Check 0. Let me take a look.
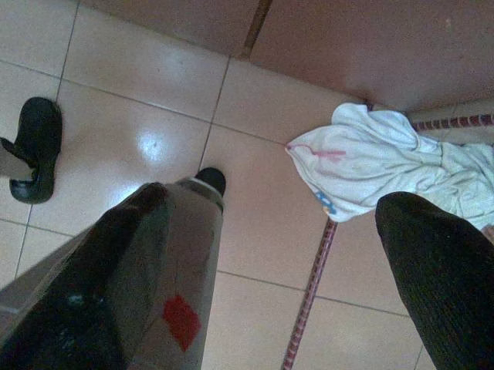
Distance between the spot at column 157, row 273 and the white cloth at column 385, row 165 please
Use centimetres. 61.7 cm
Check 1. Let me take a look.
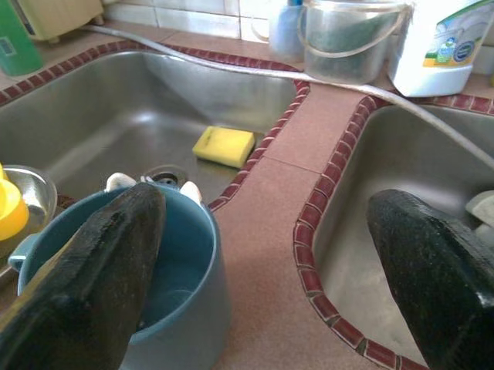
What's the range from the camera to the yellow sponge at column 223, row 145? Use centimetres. 54.7 cm
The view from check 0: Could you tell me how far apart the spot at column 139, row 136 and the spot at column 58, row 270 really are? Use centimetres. 57.9 cm
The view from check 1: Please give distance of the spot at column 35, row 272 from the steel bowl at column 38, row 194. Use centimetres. 16.7 cm
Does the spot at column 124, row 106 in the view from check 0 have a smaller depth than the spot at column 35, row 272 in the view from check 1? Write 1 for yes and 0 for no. 0
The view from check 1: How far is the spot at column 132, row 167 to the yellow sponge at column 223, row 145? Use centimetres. 17.8 cm
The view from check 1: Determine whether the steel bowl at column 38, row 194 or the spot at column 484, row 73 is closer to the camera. the steel bowl at column 38, row 194
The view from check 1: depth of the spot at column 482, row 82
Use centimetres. 39.2 cm
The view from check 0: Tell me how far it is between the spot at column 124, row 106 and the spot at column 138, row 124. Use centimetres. 4.2 cm
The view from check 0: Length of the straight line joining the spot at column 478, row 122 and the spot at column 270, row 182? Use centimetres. 35.9 cm
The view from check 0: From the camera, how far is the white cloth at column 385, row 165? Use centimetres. 62.3 cm
